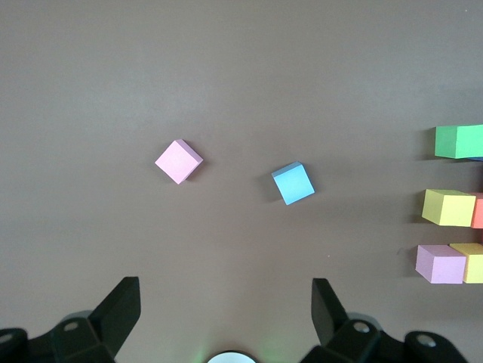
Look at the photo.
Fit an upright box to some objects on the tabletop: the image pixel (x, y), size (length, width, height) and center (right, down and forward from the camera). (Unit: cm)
1. yellow cube: [441, 207], [6.6, 6.4, 7.1], [41.3, 4.7, 58.6] cm

